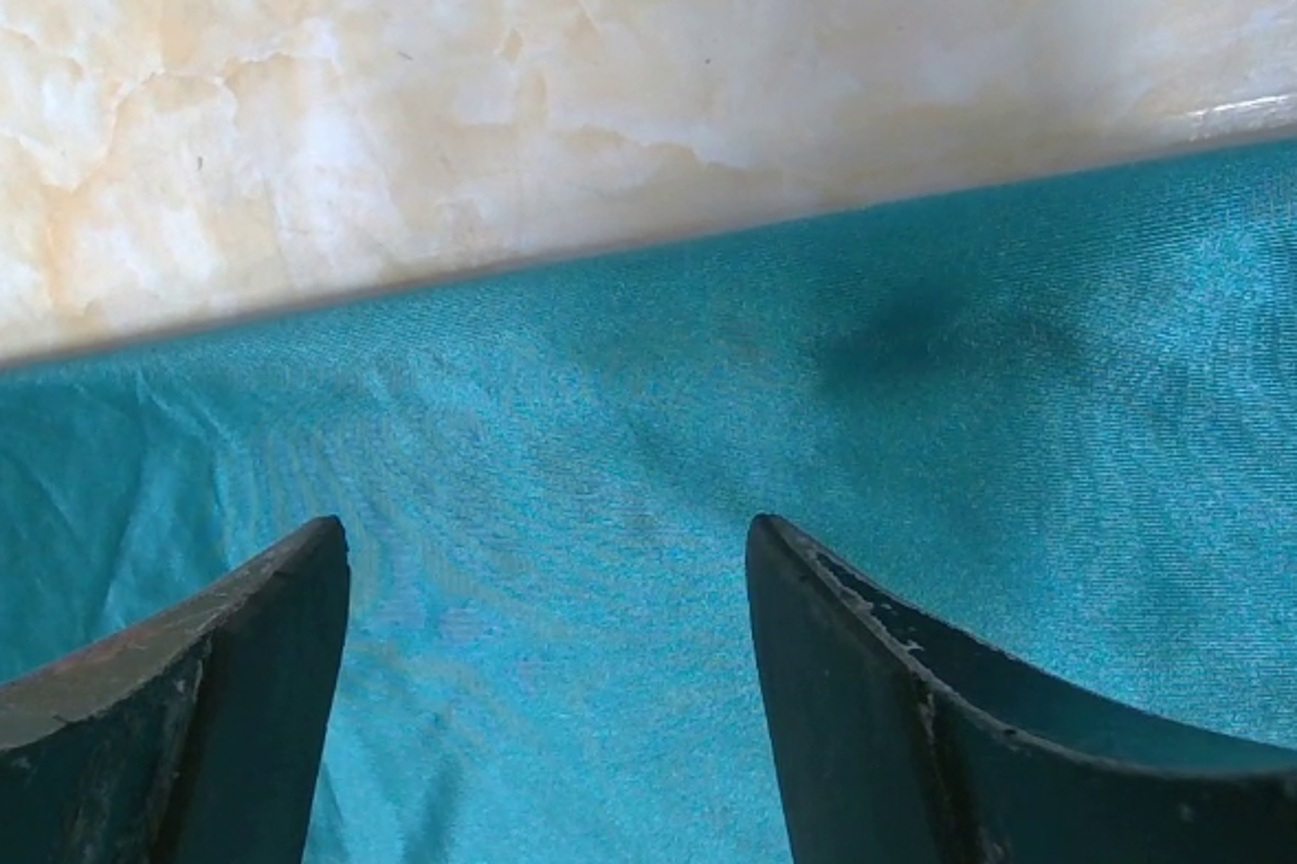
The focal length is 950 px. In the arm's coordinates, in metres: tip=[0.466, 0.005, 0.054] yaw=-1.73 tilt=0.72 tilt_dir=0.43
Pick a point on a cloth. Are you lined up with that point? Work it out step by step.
Cloth: at (1111, 392)
Going straight down, the gripper lands at: (627, 470)
Error right in the image ~ 0.076 m
Error up in the image ~ 0.025 m
Image right, in the arm's axes = (cos(yaw), sin(yaw)) = (cos(-1.73), sin(-1.73)) = (-0.159, -0.987)
Image up, in the arm's axes = (-sin(yaw), cos(yaw)) = (0.987, -0.159)
Move = error right * image right + error up * image up = 0.076 * (-0.159, -0.987) + 0.025 * (0.987, -0.159) = (0.013, -0.079) m
Target = tip + move = (0.466, 0.005) + (0.013, -0.079) = (0.479, -0.074) m
Length of the move = sqrt(0.013**2 + (-0.079)**2) = 0.080 m
Lined up (within 0.02 m)? 0.080 >= 0.02, so no
